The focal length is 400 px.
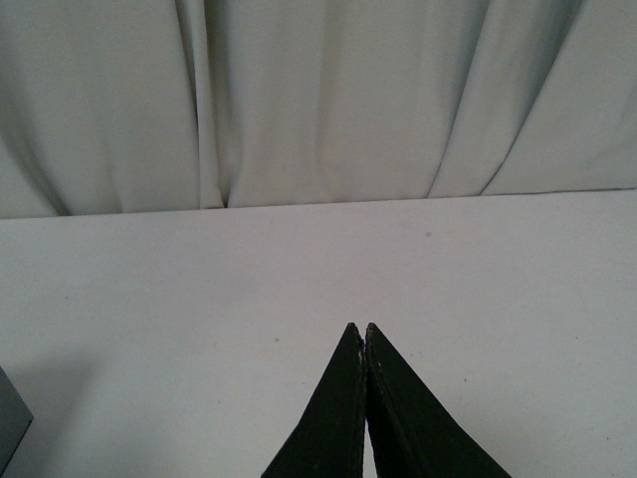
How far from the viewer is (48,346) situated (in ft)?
1.095

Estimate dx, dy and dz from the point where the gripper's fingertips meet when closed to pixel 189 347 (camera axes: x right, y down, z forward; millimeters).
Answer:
(-117, 65, 234)

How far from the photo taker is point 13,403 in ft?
0.836

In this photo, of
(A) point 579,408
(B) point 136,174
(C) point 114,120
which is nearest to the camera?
(A) point 579,408

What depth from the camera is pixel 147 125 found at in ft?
1.454

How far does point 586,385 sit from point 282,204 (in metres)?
0.396

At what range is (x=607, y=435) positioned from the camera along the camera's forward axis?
10.79 inches

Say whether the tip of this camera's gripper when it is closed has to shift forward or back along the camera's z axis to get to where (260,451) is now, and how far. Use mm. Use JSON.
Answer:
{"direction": "forward", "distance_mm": 158}

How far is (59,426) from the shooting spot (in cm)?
27.0

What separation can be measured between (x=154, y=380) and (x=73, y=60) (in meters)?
0.329

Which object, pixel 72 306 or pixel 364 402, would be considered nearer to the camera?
pixel 364 402

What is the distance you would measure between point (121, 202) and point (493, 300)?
1.522 feet

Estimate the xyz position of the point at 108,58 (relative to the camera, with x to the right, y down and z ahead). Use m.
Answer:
(-0.211, -0.186, 0.394)

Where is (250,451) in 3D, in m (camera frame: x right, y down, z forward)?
(-0.045, 0.136, 0.258)

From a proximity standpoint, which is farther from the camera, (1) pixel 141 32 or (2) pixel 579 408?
(1) pixel 141 32

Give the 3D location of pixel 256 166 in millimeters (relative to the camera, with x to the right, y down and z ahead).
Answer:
(-79, -97, 500)

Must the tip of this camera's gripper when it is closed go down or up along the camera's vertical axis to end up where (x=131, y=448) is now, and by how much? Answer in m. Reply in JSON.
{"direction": "down", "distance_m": 0.112}

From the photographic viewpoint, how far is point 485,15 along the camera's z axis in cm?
41.6

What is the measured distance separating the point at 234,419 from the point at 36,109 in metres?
0.397

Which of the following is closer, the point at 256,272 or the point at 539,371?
the point at 539,371

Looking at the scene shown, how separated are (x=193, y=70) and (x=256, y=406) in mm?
337

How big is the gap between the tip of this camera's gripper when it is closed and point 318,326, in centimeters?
26.6

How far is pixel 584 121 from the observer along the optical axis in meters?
0.513

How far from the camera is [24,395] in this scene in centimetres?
29.2

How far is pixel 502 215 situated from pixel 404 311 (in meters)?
0.250

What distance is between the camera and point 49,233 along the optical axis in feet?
1.605

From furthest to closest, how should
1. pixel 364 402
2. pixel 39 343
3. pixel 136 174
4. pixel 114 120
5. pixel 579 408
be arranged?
pixel 136 174 → pixel 114 120 → pixel 39 343 → pixel 579 408 → pixel 364 402
